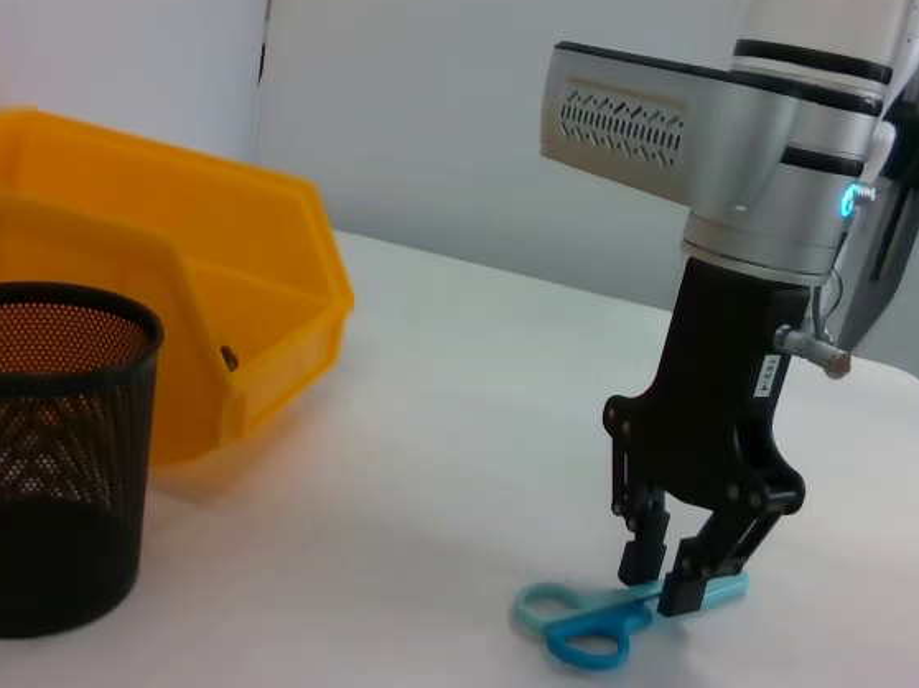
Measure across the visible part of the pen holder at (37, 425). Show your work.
True span ≈ 12.8 cm
Edge pixels: (47, 283), (47, 632)
Span in the image = 632 − 283 = 349 px
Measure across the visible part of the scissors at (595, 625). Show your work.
True span ≈ 5.4 cm
Edge pixels: (523, 627), (648, 625)
Span in the image = √((648 − 523)² + (627 − 625)²) = 125 px
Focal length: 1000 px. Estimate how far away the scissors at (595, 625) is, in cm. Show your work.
Distance = focal length × true span / span in the image = 1000 × 5.4 / 125 = 43.2 cm
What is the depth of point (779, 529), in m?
0.53
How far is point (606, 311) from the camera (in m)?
0.80
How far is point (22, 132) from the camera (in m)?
0.57
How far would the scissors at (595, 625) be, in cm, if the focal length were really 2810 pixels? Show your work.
Distance = focal length × true span / span in the image = 2810 × 5.4 / 125 = 121.4 cm
